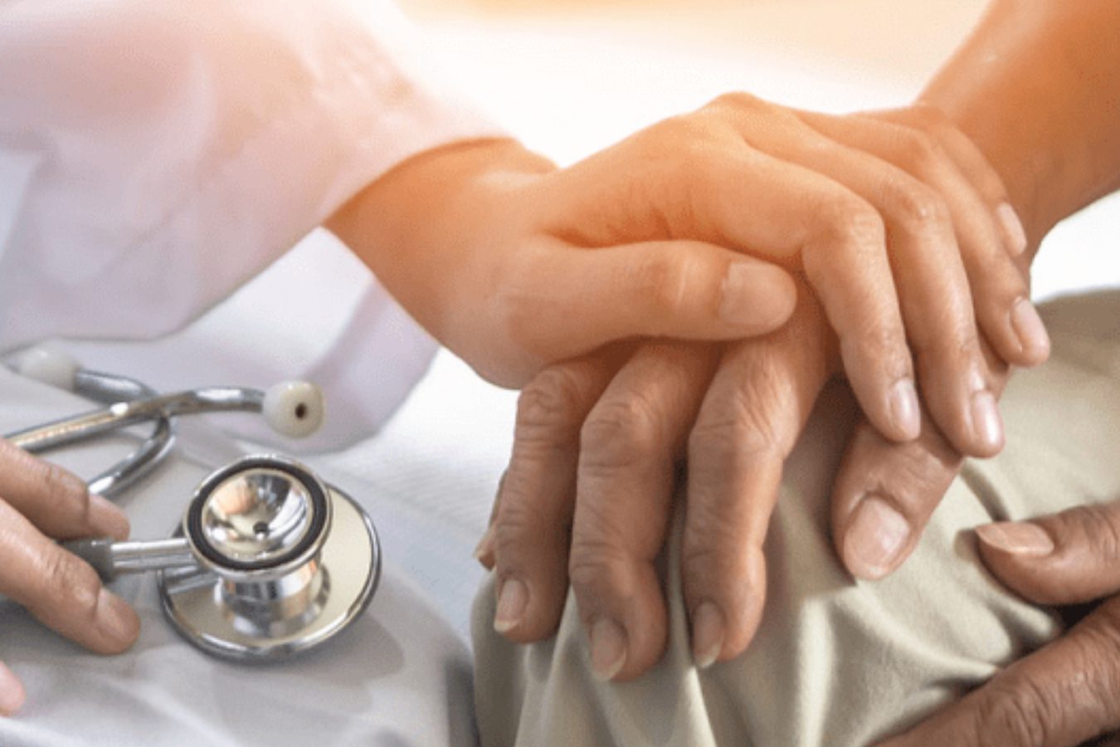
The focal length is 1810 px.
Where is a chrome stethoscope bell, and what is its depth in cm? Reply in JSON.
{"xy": [258, 561], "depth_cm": 35.0}
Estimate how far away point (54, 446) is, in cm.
40.6
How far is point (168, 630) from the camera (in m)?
0.373
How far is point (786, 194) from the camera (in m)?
0.367
